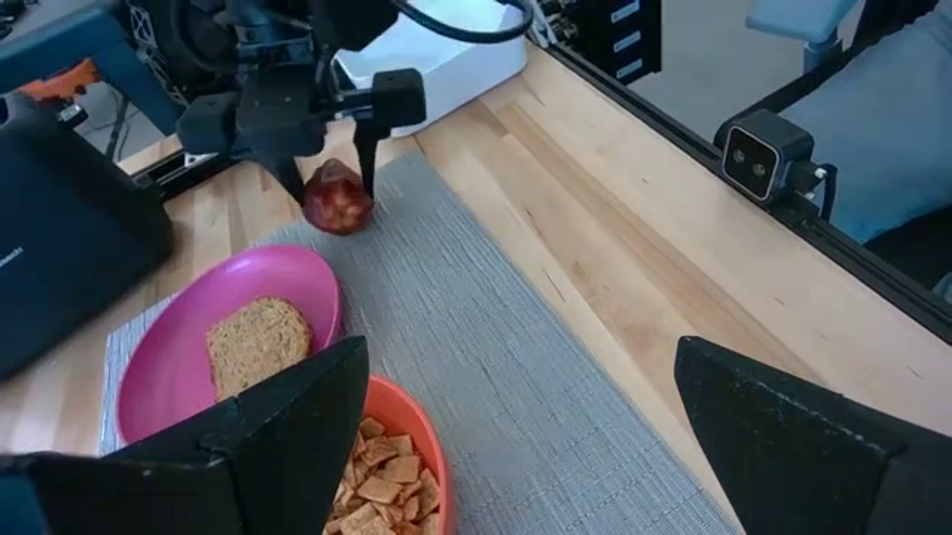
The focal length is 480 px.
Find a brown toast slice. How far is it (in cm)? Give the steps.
Pixel: (259, 341)
Opposite edges: (211, 364), (302, 317)
Apparent span = √((302 − 211)² + (364 − 317)²) = 102 px
Real span ≈ 8.1 cm
Distance = focal length × real span ÷ apparent span = 480 × 8.1 ÷ 102 = 38.1 cm
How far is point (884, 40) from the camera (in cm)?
60.6
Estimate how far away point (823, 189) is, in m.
0.31
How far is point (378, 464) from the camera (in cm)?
27.2
